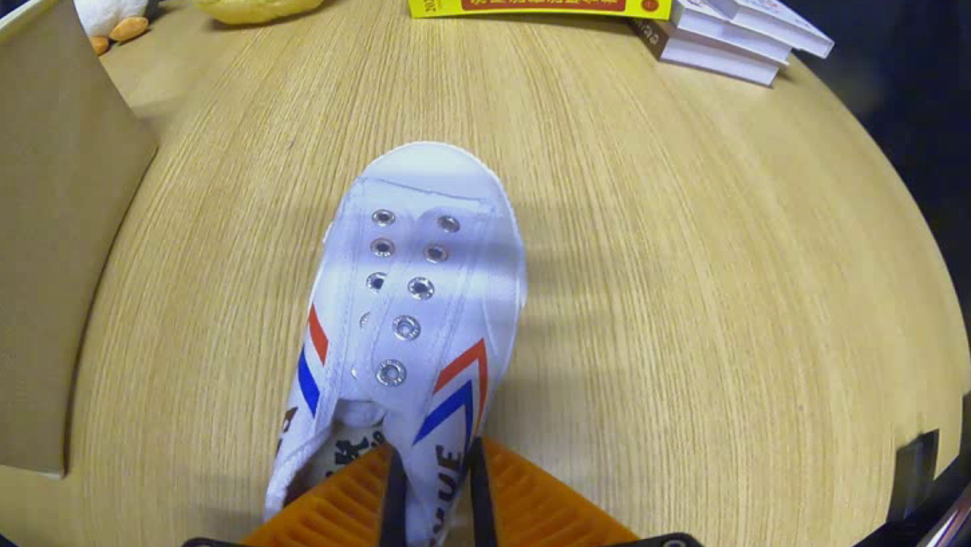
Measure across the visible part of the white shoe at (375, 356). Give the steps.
True size ~ 6.7 cm
Edge pixels: (302, 337), (496, 388)
Size in the image = sqrt((496 - 302)**2 + (388 - 337)**2) = 201 px
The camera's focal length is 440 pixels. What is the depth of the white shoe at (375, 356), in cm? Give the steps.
Distance from the camera = focal length * true size / size in the image = 440 * 6.7 / 201 = 14.7 cm
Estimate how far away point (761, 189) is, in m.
0.248
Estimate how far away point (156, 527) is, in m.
0.141
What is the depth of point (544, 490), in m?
0.105
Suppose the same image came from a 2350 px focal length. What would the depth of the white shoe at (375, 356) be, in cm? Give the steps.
Distance from the camera = focal length * true size / size in the image = 2350 * 6.7 / 201 = 78.3 cm
